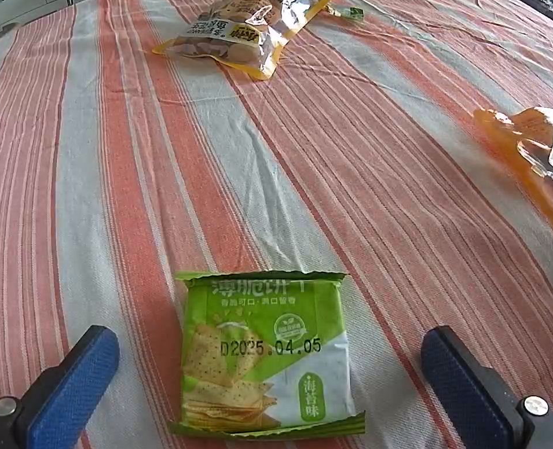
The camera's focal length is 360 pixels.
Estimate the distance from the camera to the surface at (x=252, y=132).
Its depth is about 6.9 inches.

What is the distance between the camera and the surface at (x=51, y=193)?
That's 5.9 inches.

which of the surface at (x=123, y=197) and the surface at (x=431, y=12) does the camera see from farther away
It would be the surface at (x=431, y=12).

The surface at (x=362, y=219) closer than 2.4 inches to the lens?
Nope

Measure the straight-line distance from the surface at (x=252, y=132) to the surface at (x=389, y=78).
The distance is about 4.1 inches.

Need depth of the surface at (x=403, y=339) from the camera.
Depth: 4.4 inches.

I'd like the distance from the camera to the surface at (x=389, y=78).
It's about 8.3 inches away.

